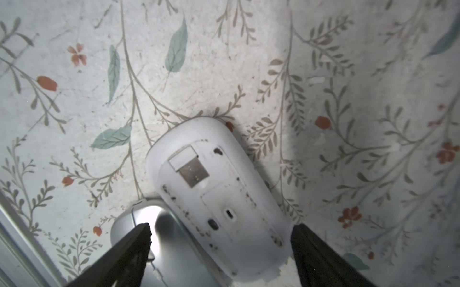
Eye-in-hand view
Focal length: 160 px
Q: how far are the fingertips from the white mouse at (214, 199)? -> approximately 2.1 centimetres
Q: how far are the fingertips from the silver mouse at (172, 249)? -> approximately 4.2 centimetres
